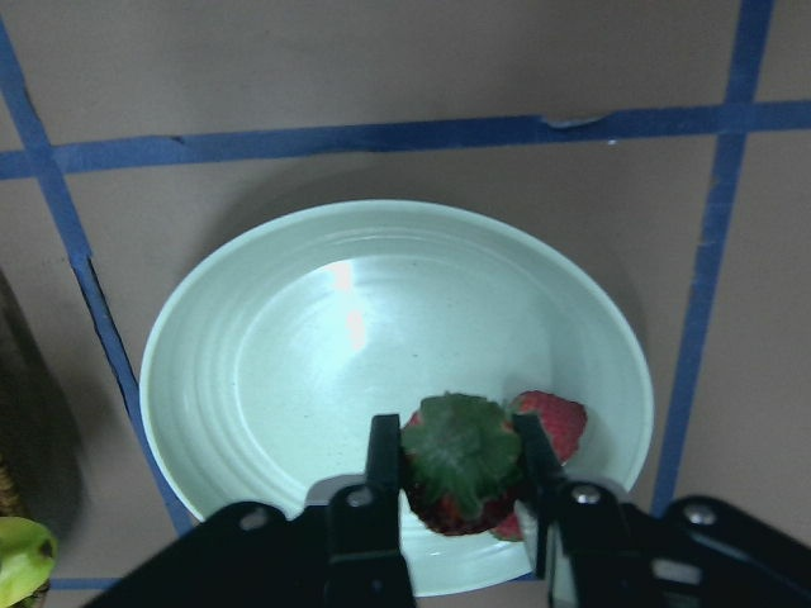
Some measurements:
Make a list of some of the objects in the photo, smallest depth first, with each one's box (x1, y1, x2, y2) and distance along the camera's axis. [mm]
green yellow fruit: [0, 517, 57, 608], 220 mm
brown basket: [0, 455, 49, 608], 239 mm
white plate: [141, 200, 653, 597], 240 mm

